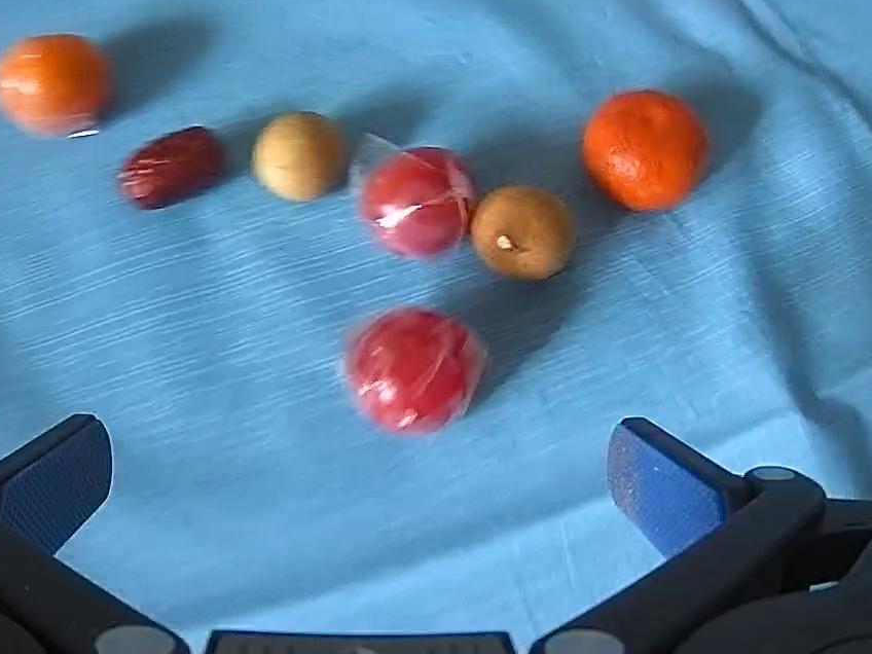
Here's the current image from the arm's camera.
Which of the red fruit located at (x=418, y=361) or the dark red date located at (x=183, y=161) does not have the other one to its right, from the camera's view?
the red fruit
If things can only be pushed rightward in the camera's view, which of the dark red date or the red fruit located at (x=418, y=361) should be pushed to widen the gap between them?
the red fruit
Suppose you tipped the photo onto its side so its top edge faced right. Which of the red fruit located at (x=418, y=361) or the dark red date would sit nearer the left edge?
the red fruit
